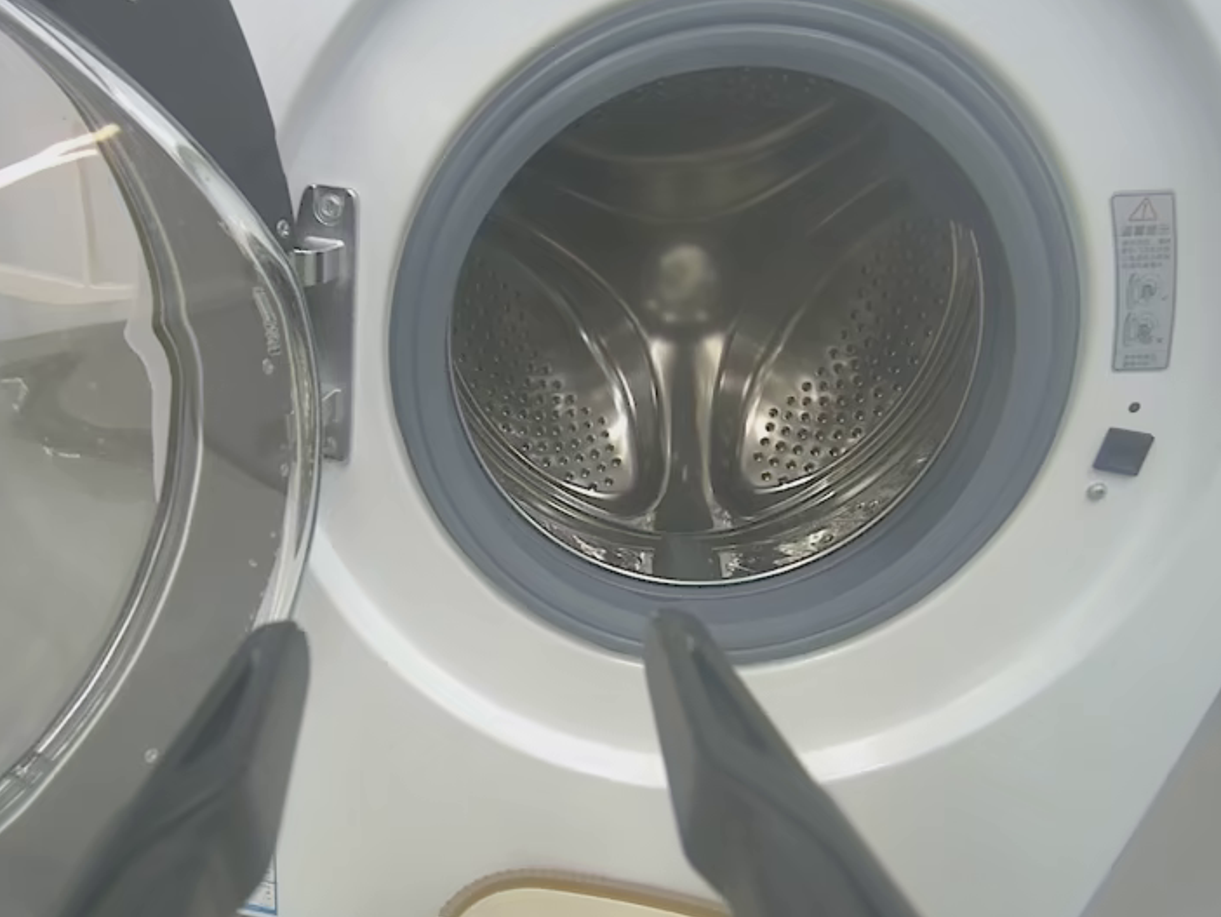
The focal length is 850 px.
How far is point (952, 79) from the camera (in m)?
0.36
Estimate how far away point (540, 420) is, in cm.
79.6
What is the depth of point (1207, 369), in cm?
39.2
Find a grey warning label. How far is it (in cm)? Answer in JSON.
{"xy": [1145, 213], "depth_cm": 37.4}
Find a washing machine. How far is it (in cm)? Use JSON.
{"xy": [788, 190], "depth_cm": 68.5}
